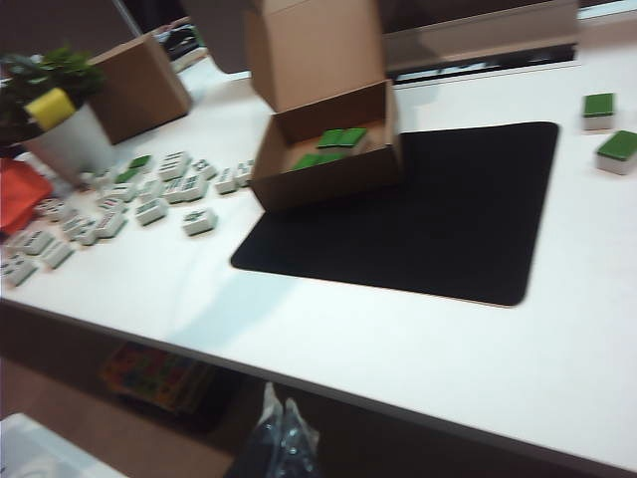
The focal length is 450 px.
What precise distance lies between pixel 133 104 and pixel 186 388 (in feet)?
2.553

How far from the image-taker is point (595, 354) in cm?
34.8

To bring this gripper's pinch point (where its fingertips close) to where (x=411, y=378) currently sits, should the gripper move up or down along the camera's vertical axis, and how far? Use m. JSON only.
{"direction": "down", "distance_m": 0.083}

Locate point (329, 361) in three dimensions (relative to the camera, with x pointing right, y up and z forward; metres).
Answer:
(0.005, -0.118, 0.429)

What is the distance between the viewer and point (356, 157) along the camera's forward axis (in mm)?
562

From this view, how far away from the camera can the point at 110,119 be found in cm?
106.3

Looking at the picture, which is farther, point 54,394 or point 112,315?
point 54,394

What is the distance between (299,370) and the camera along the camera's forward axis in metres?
0.434

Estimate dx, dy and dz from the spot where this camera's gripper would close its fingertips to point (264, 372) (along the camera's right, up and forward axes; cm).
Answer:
(-5.2, -9.9, 36.1)

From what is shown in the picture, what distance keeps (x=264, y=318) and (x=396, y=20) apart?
0.629m

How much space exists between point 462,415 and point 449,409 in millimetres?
11

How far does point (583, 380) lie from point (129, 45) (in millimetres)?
1032

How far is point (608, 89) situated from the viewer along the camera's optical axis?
22.74 inches

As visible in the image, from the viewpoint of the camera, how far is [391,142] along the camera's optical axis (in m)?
0.554

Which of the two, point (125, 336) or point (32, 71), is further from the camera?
point (32, 71)

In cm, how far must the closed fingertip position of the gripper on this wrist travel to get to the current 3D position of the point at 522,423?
29.8

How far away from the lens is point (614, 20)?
0.693 m

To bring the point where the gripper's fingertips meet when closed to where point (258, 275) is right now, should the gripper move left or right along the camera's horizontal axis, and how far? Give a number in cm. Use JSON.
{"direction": "left", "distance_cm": 7.3}

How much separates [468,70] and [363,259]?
1.396ft

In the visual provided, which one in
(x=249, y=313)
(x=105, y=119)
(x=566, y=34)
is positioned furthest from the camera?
(x=105, y=119)

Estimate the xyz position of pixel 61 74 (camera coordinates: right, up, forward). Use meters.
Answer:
(-0.518, 0.322, 0.895)

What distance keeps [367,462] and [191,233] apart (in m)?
0.817

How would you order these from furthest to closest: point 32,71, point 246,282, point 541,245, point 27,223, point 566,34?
point 27,223 → point 32,71 → point 566,34 → point 246,282 → point 541,245

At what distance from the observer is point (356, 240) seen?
1.761 ft

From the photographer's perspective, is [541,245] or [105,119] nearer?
[541,245]

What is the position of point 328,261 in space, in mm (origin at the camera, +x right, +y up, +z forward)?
(5, -28, 528)

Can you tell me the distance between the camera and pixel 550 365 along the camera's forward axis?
0.354 metres
